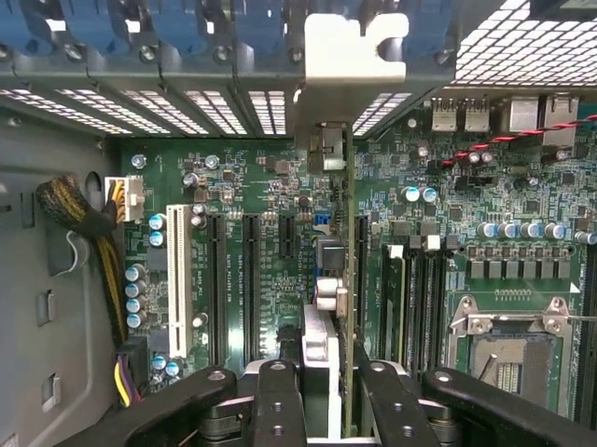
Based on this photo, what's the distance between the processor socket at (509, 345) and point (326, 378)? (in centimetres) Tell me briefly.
Around 16.1 centimeters, point to point.
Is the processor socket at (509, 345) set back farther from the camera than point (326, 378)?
yes
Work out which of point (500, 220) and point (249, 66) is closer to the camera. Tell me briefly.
Point (249, 66) is nearer the lens.
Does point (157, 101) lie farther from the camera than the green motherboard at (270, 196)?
no
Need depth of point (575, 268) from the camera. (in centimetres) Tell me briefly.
21.9 centimeters, roughly.
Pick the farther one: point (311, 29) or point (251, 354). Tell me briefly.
point (251, 354)
